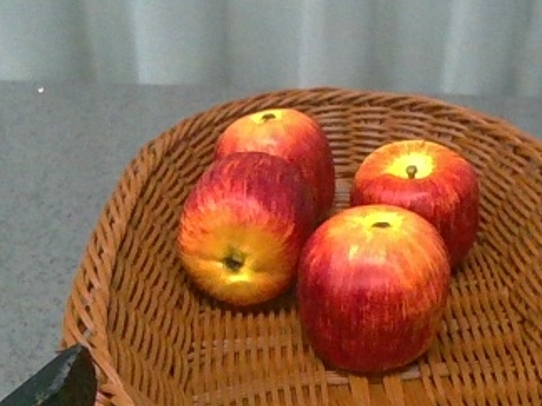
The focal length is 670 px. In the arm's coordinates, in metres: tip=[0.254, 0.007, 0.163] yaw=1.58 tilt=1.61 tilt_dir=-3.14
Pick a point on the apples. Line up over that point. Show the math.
Apples: pixel (372, 284)
Spot straight below the gripper: below the image
Offset right in the image ≈ 0.021 m
Offset up in the image ≈ 0.147 m
Image right, in the arm's axes = (cos(yaw), sin(yaw)) = (cos(1.58), sin(1.58)) = (-0.009, 1.000)
Image up, in the arm's axes = (-sin(yaw), cos(yaw)) = (-1.000, -0.009)
Move = offset right × image right + offset up × image up = 0.021 × (-0.009, 1.000) + 0.147 × (-1.000, -0.009) = (-0.147, 0.020) m
Goal = tip + move = (0.254, 0.007) + (-0.147, 0.020) = (0.107, 0.027) m
Length of the move = √((-0.147)² + 0.020²) = 0.148 m
Already lined up (within 0.02 m)? 0.148 ≥ 0.02, so no
